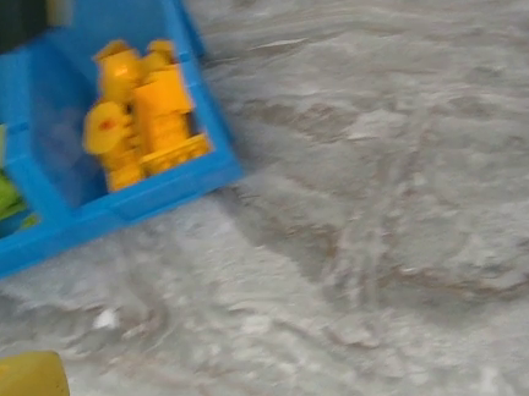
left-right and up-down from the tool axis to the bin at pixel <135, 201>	13.1 centimeters left; 10.4 centimeters down.
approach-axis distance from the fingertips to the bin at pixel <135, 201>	28.1 centimeters.
